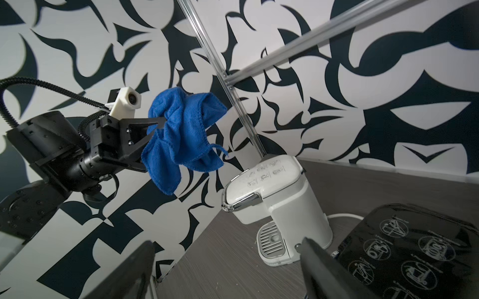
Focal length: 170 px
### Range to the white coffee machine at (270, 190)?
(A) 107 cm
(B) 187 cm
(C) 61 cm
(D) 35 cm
(D) 35 cm

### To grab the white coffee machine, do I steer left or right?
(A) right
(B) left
(A) right

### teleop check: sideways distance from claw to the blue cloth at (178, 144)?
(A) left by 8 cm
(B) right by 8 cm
(A) left by 8 cm

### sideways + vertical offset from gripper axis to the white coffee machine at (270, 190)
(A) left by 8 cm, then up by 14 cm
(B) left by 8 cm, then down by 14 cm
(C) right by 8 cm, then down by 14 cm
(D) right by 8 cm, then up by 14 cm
(C) right by 8 cm, then down by 14 cm

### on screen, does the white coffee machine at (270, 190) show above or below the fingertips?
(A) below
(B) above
(B) above

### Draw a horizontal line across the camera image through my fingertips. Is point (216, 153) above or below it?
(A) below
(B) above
(B) above

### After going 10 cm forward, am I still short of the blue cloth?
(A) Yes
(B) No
(A) Yes

